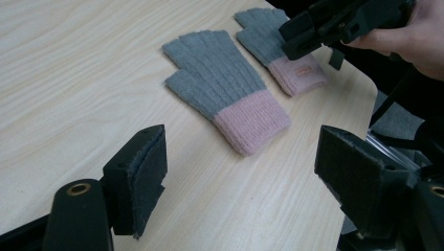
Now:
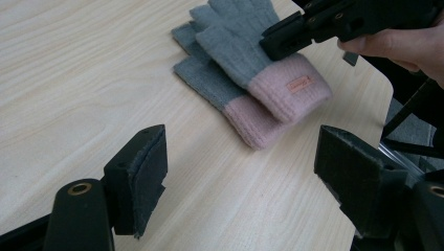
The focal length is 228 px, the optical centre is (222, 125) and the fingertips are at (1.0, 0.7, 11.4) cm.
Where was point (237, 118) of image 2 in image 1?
[226, 127]
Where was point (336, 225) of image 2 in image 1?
[323, 224]
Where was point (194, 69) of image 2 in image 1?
[184, 82]
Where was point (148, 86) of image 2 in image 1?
[141, 100]
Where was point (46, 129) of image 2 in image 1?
[48, 146]
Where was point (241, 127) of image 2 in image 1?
[230, 135]
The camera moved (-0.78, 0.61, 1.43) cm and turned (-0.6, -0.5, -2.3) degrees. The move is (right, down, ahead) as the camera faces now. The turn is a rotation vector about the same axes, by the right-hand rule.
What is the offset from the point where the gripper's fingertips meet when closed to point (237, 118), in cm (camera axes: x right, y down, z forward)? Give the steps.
In image 1: (226, 127)
Lens distortion: small
With the camera's turn undone = (226, 127) rotated by (0.6, 0.5, 2.3) degrees = (228, 125)
Disparity in x = 228 - 237 = -9 px, too small to triangulate
Depth ~ 20.5 cm
Right of the camera = (x - centre x) * depth / focal length = (237 - 222) * 20.5 / 228 = 1.3 cm
Down from the camera = (y - centre y) * depth / focal length = (118 - 125) * 20.5 / 228 = -0.6 cm
From the fingertips = (right, down, depth) - fingertips = (1.3, -0.6, 20.5) - (1.0, 0.7, 11.4) = (0.3, -1.3, 9.1) cm
Between the fingers? no
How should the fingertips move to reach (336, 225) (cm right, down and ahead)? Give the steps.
In image 1: (323, 224)
Lens distortion: small
With the camera's turn undone = (323, 224) rotated by (0.6, 0.5, 2.3) degrees = (321, 226)
Disparity in x = 321 - 336 = -15 px
Pixels from centre = 321 - 222 = 99 px
Depth = (focal length * move right - pixels from centre * move ahead) / disparity = (228 * (-0.78) - 99 * 1.43) / (-15) = (-177.84 - 141.57) / (-15) = -319.41 / (-15) = 21.3 cm
Right of the camera ~ 10.8 cm
Down from the camera ~ 9.4 cm
From the fingertips = (right, down, depth) - fingertips = (10.8, 9.4, 21.3) - (1.0, 0.7, 11.4) = (9.8, 8.7, 9.9) cm
Between the fingers? no
